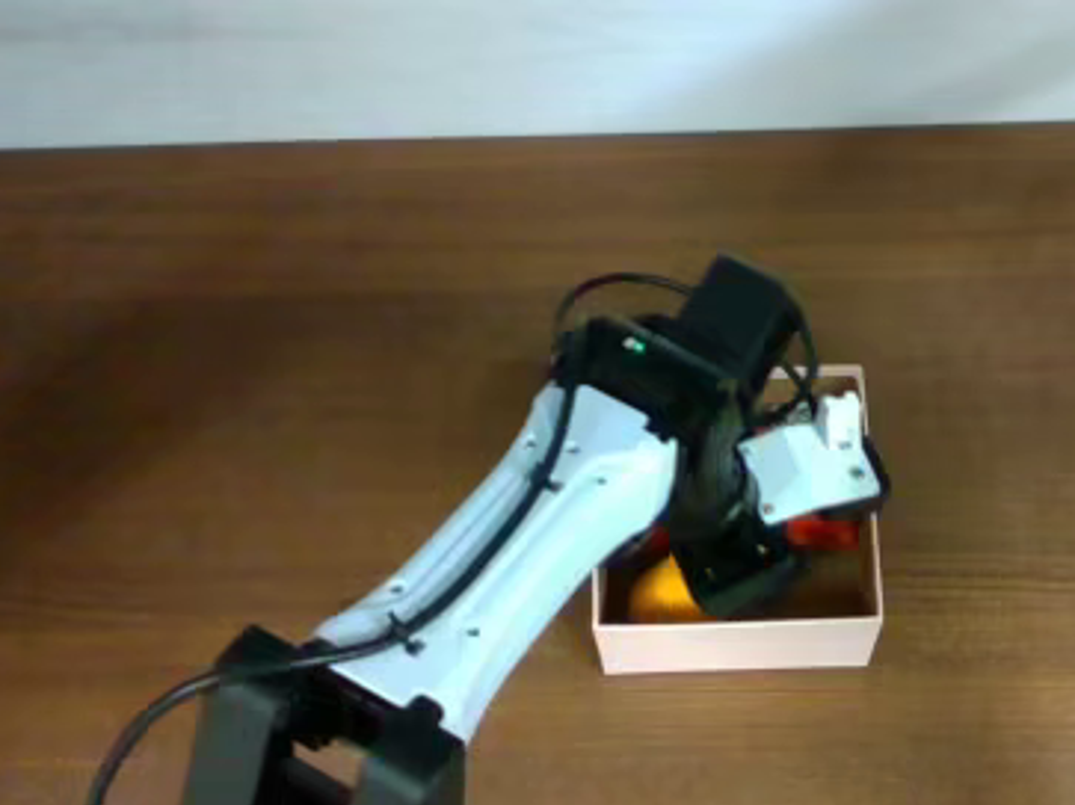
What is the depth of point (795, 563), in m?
0.748
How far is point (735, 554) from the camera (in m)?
0.758
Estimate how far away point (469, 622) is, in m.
0.500
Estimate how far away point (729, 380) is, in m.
0.621
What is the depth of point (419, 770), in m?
0.454
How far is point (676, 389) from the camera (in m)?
0.593
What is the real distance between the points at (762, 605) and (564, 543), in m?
0.302
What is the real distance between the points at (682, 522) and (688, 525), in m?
0.005
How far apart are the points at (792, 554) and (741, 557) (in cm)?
2.9
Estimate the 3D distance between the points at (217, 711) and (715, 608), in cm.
33.6
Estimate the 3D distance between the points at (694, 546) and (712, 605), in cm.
3.5
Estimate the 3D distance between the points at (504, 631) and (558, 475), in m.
0.074
